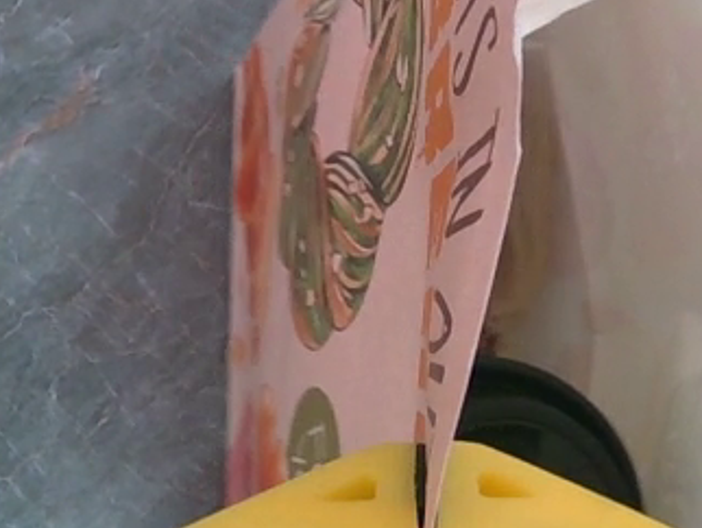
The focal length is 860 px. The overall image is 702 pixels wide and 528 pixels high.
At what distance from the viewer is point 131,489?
0.321 metres

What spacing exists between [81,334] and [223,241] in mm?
60

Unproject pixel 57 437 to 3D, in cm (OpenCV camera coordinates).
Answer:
(-10.1, 5.9, 31.4)

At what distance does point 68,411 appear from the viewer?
31.5 centimetres

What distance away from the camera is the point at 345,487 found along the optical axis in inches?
3.27

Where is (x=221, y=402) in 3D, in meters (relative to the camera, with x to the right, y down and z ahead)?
(-0.048, 0.051, 0.333)

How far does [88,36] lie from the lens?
1.054 ft

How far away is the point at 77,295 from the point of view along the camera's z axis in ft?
1.041

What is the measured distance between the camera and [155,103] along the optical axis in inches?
12.94

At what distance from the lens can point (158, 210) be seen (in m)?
0.328

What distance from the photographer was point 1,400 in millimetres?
308

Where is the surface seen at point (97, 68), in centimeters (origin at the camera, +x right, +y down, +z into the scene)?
(-9.5, -7.3, 32.2)

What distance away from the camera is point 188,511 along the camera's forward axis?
327 mm
